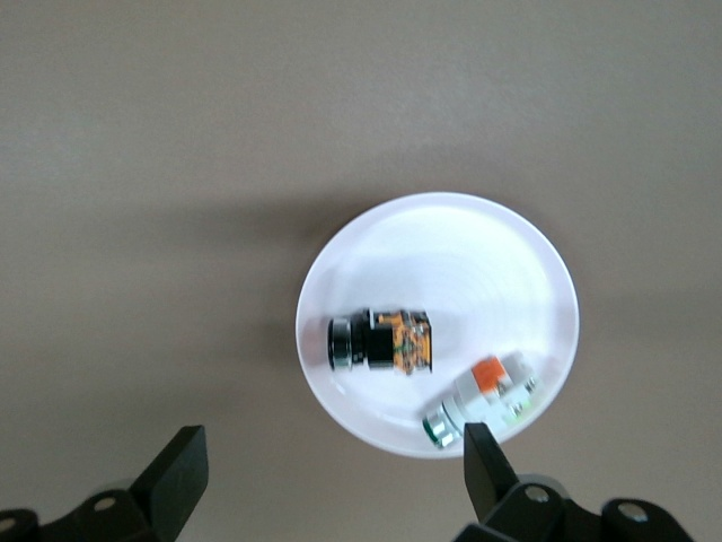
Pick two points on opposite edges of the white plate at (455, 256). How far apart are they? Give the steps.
True span ~ 18.7 cm
Opposite edges: (303, 370), (569, 278)
Span in pixels = sqrt((569 - 303)**2 + (370 - 278)**2) = 281 px
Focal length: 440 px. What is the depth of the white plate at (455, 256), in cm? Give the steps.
Distance from the camera = focal length * true span / span in pixels = 440 * 18.7 / 281 = 29.3 cm
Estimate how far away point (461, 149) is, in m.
0.277
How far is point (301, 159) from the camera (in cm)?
28.2
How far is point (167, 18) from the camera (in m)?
0.263
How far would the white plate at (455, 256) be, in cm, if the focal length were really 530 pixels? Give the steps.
Distance from the camera = focal length * true span / span in pixels = 530 * 18.7 / 281 = 35.3 cm
